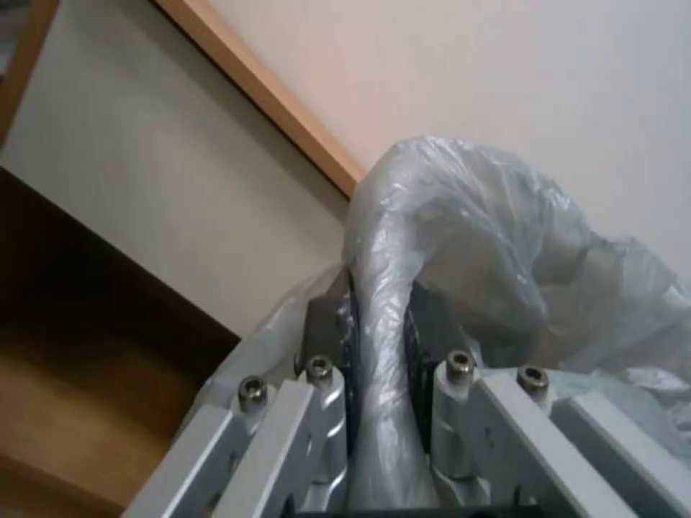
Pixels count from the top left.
**Question:** Next: the point at [29, 296] or the point at [59, 124], which is closer to the camera?
**Answer:** the point at [59, 124]

**Question:** Compare the depth of the point at [124, 393] and the point at [70, 194]; which is closer to the camera?
**Answer:** the point at [70, 194]

**Question:** For this image, determine the depth of the point at [206, 212].
**Answer:** 12 inches

**Question:** From this vantage point, how far off is the point at [266, 96]?
**Answer:** 11 inches

**Question:** For the log: distance between the point at [206, 212] and the point at [124, 393]?
**Answer:** 12 inches

**Question:** If I'm looking through this camera, how far away is the point at [254, 178]?
**Answer:** 12 inches

